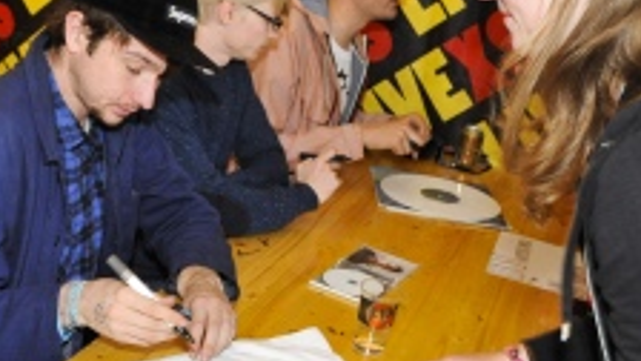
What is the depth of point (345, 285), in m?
2.05
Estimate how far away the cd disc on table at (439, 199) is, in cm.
273.8
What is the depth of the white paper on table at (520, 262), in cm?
231.2
